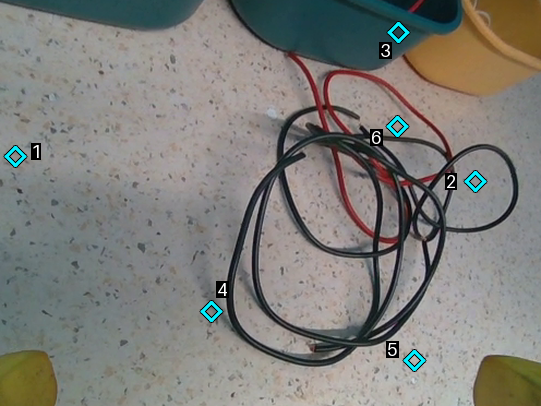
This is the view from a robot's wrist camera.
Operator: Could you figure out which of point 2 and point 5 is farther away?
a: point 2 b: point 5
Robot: a: point 2
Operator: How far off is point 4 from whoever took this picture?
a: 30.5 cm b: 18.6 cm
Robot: b: 18.6 cm
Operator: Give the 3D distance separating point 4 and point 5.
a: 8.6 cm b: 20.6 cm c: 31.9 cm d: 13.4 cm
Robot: d: 13.4 cm
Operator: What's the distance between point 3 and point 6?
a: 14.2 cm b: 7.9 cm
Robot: b: 7.9 cm
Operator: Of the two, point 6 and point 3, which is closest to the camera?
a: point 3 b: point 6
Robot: a: point 3
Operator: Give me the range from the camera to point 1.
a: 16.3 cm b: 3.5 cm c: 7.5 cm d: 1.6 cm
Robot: a: 16.3 cm
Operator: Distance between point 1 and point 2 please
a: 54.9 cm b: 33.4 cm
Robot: b: 33.4 cm
